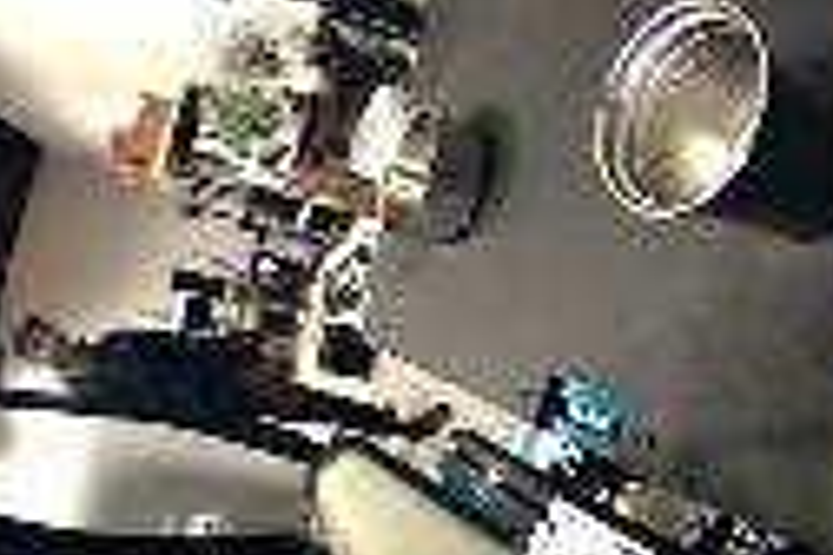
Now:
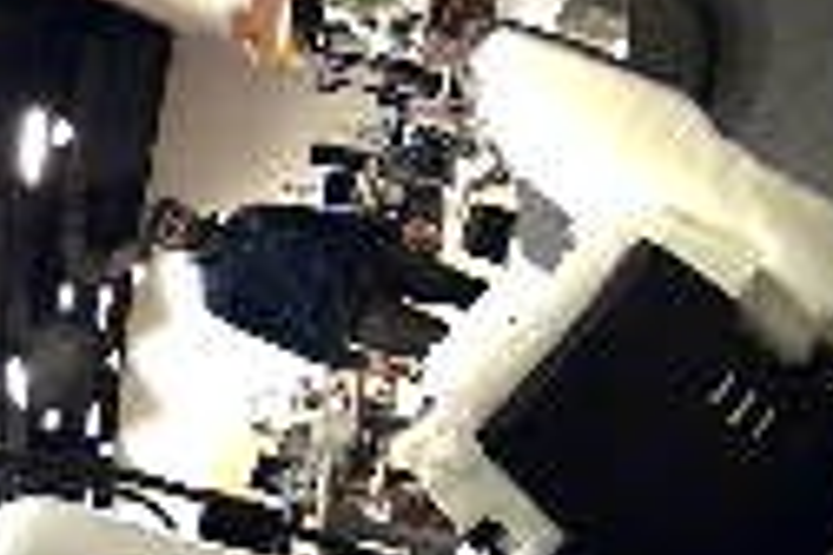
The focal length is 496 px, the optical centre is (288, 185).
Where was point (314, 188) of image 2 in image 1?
[171, 313]
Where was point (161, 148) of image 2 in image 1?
[17, 265]
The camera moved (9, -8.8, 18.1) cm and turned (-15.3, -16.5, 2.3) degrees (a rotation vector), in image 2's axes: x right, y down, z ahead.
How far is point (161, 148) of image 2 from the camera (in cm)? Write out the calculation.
Same point in image 1: (17, 265)
Lens distortion: too large to triangulate
Depth ≈ 710.2 cm
